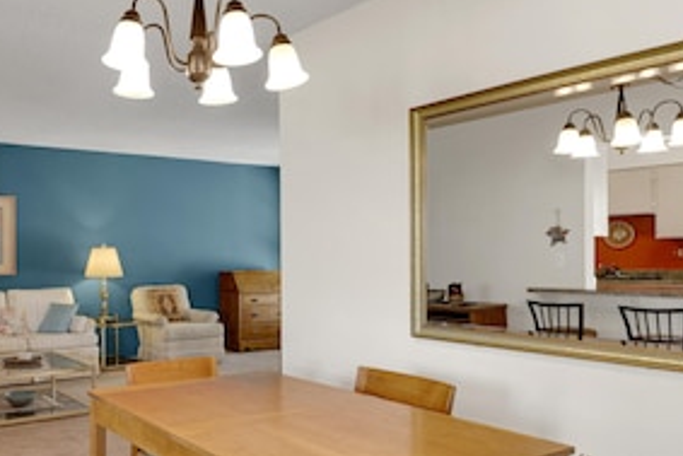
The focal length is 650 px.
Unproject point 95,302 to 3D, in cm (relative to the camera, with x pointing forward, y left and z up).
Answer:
(660, 268, -82)

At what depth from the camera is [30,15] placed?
288cm

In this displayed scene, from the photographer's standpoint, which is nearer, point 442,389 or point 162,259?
point 442,389

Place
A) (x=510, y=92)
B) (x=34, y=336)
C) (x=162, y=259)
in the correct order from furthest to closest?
(x=162, y=259) > (x=34, y=336) > (x=510, y=92)

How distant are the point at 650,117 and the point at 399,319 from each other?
119 centimetres

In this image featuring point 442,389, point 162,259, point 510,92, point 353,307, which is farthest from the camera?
point 162,259

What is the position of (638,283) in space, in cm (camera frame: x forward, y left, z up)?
(251, -95, -20)

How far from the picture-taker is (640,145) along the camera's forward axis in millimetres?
2525

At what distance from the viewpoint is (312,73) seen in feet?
11.3

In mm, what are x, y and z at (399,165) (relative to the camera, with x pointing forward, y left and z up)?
(3027, -216, 270)

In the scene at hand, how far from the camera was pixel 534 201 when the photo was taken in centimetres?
280

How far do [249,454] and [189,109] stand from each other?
386 cm

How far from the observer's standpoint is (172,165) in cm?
730

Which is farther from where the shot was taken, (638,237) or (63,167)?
(63,167)

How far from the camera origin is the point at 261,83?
4350mm

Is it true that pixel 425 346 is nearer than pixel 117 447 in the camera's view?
Yes

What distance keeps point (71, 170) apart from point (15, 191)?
65 centimetres

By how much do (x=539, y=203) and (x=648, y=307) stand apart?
1.82ft

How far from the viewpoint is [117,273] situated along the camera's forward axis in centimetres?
618

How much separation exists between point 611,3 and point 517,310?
43.7 inches

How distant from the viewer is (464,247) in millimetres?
2867

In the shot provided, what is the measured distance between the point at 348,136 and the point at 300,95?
45 cm

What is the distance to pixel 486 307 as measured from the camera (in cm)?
281
